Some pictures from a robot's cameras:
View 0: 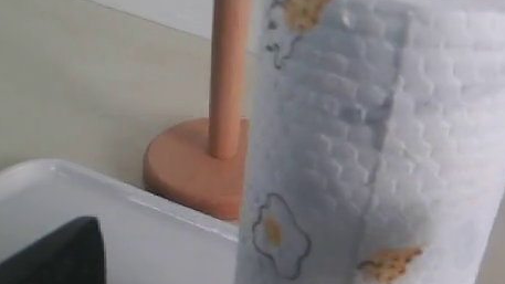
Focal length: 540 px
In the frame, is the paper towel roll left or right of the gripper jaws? right
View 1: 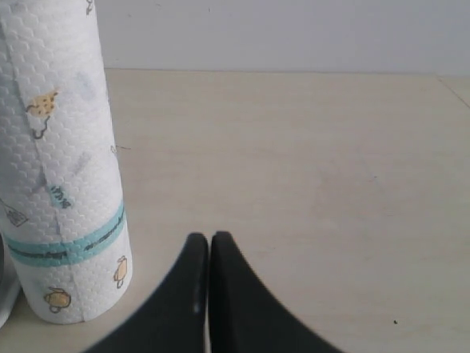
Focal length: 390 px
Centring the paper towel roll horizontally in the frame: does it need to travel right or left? right
